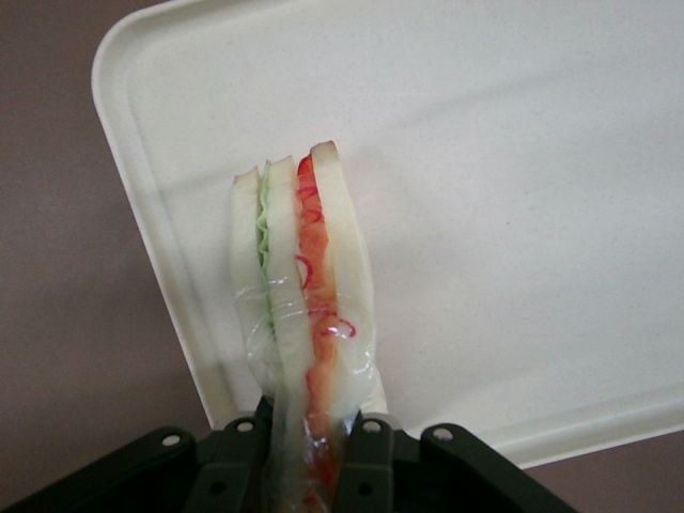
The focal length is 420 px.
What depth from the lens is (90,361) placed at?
22.3 cm

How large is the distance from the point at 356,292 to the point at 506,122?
12.4cm

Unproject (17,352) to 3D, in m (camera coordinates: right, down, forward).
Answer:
(-0.176, 0.048, 0.222)

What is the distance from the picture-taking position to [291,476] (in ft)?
0.375

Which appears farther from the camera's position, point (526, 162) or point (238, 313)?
point (526, 162)

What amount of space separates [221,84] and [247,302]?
11.4 cm

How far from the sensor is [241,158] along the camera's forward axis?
20.2cm

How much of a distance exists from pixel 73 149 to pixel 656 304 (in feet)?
1.011

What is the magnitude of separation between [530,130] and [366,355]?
5.63 inches

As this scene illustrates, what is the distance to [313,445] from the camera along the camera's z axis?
11.7cm

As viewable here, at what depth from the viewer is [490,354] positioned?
0.220 m

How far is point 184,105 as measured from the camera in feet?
0.649

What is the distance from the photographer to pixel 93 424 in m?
0.229

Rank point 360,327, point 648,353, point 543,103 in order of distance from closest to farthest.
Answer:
point 360,327
point 543,103
point 648,353

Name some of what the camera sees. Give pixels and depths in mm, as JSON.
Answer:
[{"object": "sandwich", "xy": [301, 310], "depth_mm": 136}, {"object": "tray", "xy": [512, 213], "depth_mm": 208}]

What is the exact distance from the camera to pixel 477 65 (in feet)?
0.644

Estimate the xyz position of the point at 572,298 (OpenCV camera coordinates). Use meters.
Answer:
(0.119, 0.019, 0.215)

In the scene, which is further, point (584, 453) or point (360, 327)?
point (584, 453)
